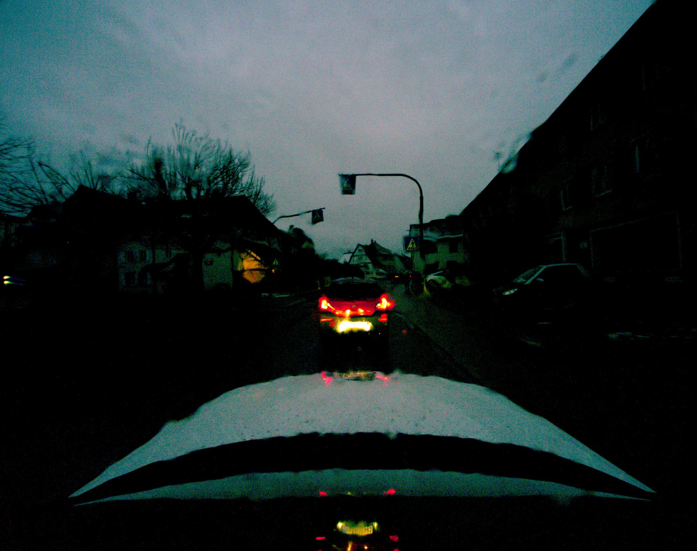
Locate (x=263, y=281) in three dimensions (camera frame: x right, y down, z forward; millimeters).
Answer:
(-8610, 667, 24870)

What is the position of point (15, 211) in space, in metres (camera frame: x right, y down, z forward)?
(-16.57, -3.02, 12.80)

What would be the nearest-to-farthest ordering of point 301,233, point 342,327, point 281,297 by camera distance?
point 342,327, point 281,297, point 301,233

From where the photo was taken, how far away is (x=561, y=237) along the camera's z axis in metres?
11.1

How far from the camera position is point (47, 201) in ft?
39.0

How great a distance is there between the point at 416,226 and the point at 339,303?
121 ft

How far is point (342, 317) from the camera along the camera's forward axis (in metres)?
5.57

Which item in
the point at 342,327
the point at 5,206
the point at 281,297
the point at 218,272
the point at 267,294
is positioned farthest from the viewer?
the point at 218,272

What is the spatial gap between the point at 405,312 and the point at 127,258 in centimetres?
2984

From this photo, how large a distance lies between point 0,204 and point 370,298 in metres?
16.5

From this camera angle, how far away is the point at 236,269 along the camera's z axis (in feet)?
80.9

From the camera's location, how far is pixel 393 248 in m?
12.6

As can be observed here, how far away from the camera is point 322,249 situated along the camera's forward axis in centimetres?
3122

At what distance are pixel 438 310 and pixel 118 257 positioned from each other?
31.4 meters

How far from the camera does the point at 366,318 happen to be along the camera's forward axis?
219 inches

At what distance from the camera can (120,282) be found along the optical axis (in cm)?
2611

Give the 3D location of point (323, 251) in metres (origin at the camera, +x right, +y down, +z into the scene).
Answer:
(-3.64, -2.68, 31.37)

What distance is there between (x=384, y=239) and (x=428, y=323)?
6.00 metres

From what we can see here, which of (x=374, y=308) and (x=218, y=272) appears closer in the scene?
(x=374, y=308)

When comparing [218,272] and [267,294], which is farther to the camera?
[218,272]

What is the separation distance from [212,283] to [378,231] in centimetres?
1894

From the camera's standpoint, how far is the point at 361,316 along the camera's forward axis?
5.55m
